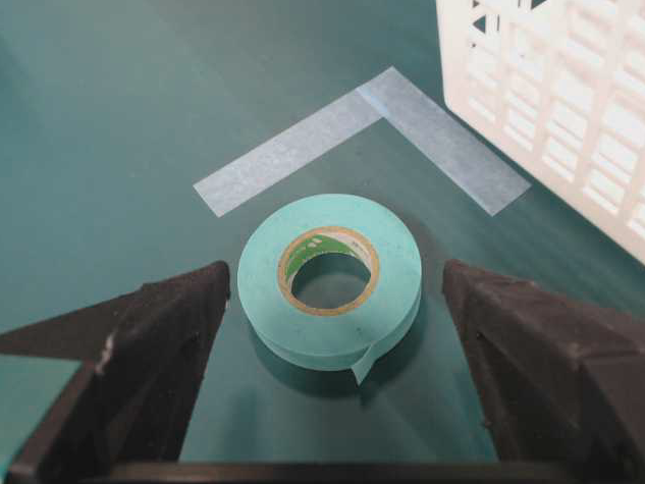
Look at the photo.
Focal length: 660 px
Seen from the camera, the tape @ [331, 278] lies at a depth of 0.202 m.
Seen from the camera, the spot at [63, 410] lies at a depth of 0.078 m.
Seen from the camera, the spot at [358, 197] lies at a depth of 0.203 m.
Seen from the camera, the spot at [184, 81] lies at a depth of 0.257 m.
